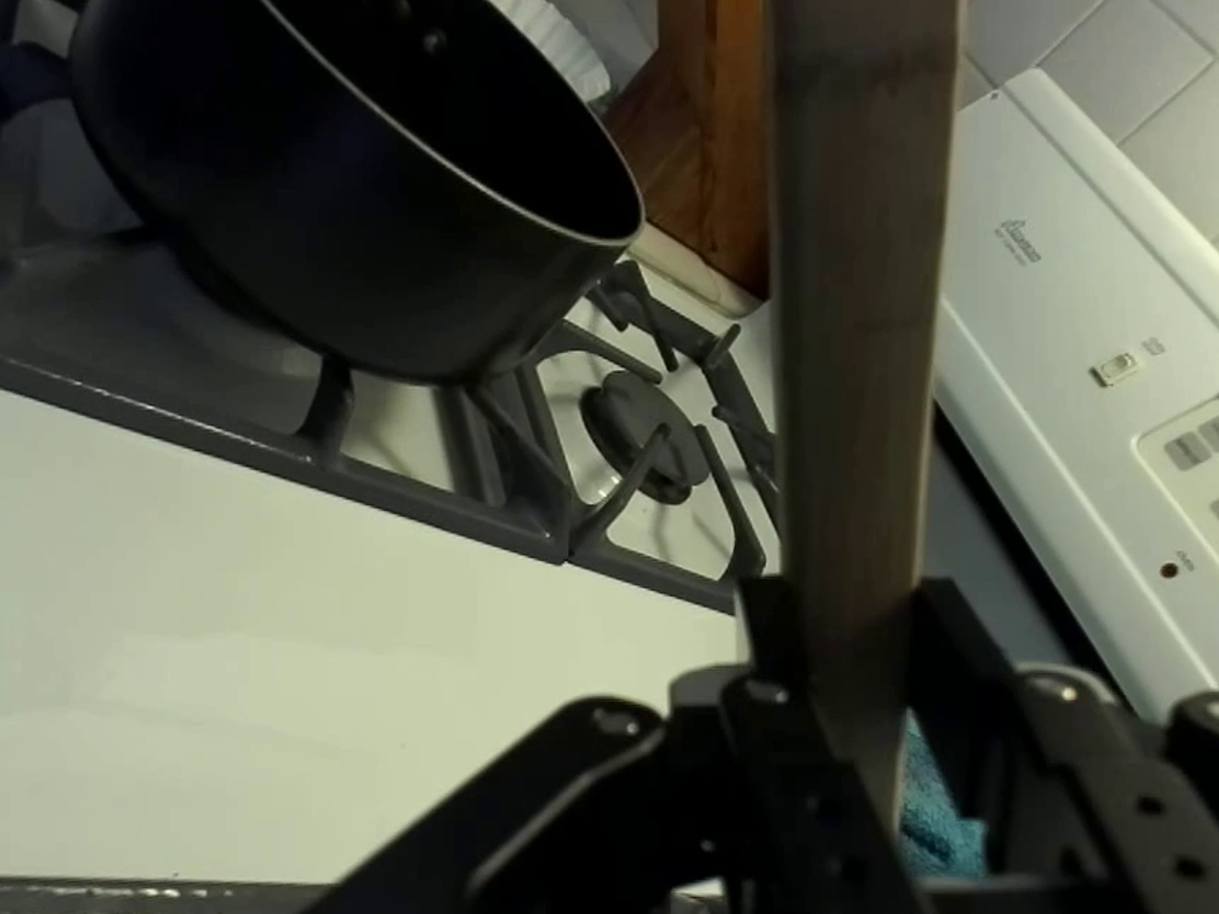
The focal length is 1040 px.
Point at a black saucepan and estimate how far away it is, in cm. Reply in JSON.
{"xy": [370, 168], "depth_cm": 29.3}
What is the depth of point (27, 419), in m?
0.287
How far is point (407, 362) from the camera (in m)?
0.346
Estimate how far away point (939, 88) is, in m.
0.115
